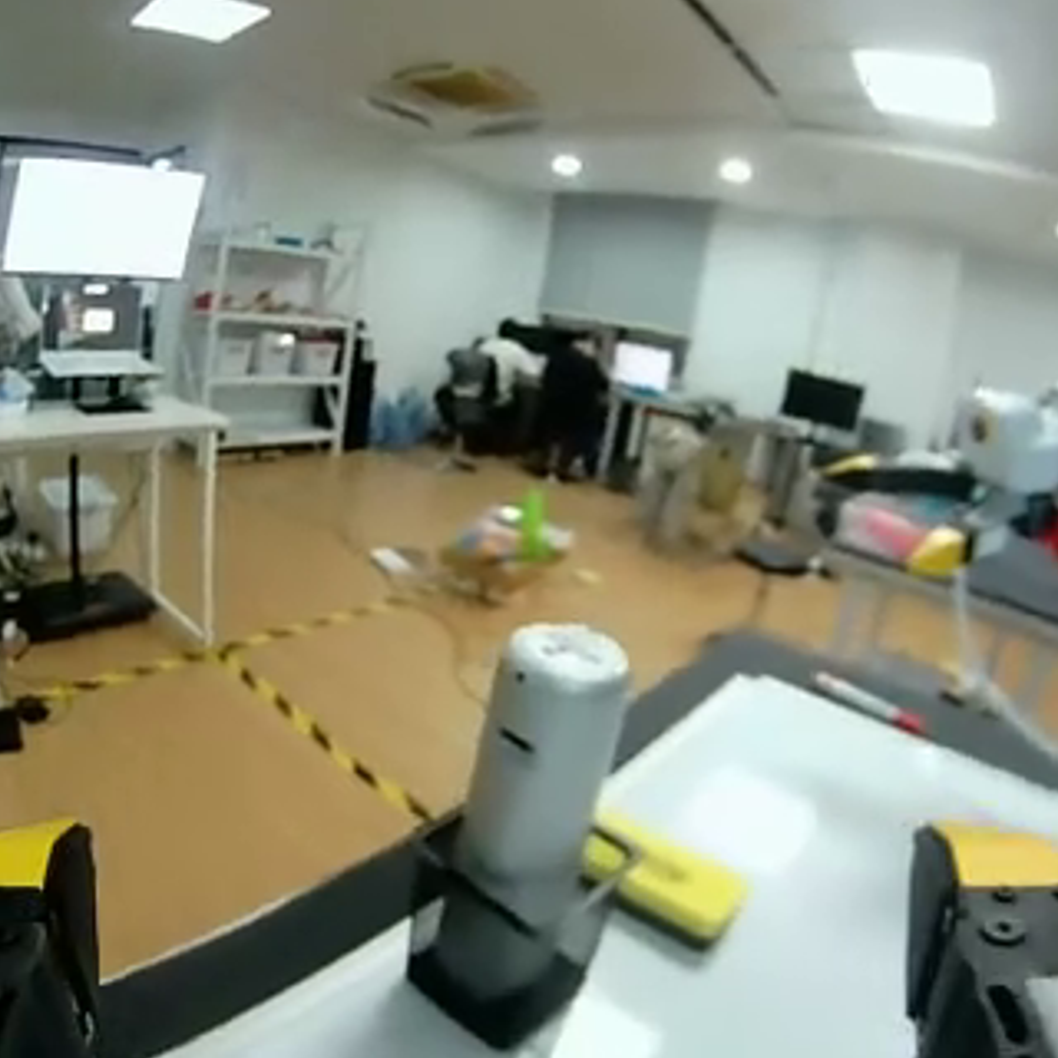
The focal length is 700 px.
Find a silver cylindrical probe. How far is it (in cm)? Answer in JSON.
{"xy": [557, 692], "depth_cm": 23.0}
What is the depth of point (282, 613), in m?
2.410
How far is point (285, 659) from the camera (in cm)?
211.2
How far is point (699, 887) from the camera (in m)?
0.358
